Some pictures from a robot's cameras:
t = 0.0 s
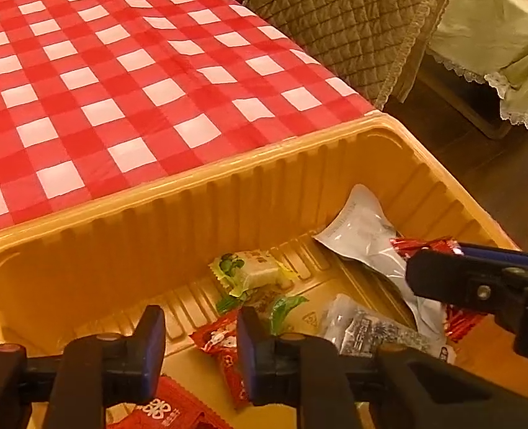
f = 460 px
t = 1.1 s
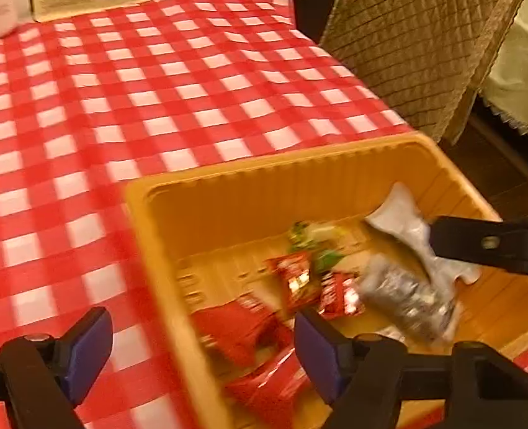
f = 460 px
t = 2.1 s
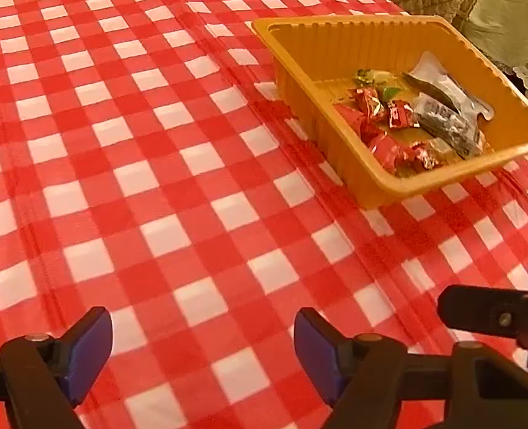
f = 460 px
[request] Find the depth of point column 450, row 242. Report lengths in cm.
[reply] 37.6 centimeters
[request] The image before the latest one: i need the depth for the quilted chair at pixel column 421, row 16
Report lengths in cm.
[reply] 89.2 centimeters
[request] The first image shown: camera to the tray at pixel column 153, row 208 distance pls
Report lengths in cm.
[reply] 22.5 centimeters
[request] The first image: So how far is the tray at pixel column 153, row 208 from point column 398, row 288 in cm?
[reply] 15.5 centimeters
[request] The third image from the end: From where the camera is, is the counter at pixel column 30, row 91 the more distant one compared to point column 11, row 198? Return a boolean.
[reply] True
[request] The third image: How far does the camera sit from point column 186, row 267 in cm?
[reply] 30.8 centimeters
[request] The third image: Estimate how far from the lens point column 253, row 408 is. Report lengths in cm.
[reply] 26.1 centimeters
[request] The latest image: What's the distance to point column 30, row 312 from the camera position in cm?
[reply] 25.9 centimeters
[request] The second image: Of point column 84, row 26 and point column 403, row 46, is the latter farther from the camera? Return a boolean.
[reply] True
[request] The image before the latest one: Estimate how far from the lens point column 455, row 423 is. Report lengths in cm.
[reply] 6.6 centimeters
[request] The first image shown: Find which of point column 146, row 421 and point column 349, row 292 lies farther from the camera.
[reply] Point column 349, row 292
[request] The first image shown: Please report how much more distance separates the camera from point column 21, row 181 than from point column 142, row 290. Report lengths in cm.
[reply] 3.9 centimeters
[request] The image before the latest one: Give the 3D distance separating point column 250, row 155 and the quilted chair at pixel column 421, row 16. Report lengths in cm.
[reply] 67.2 centimeters
